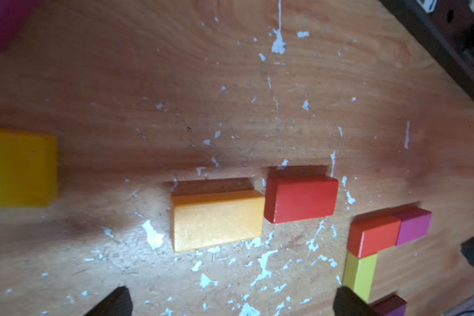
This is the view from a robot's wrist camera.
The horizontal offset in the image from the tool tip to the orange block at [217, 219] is 0.8 centimeters to the left.
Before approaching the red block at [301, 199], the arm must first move 5.2 centimeters to the right and 0.6 centimeters up.
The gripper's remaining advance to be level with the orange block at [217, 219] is 4.1 centimeters.
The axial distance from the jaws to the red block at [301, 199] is 6.9 centimeters.
